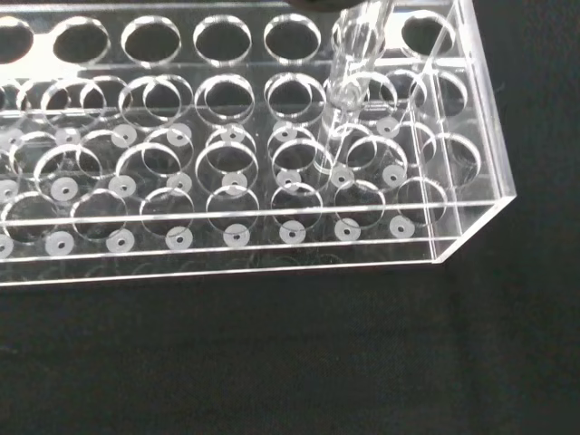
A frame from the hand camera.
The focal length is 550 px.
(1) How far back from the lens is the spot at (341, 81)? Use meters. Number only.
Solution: 0.197
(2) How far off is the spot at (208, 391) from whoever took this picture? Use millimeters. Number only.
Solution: 216
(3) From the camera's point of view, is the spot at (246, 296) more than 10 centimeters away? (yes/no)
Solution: yes
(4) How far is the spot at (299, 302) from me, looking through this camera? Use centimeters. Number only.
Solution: 23.0
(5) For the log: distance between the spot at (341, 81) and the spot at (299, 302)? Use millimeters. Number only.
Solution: 91
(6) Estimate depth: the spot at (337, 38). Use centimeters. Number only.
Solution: 19.2
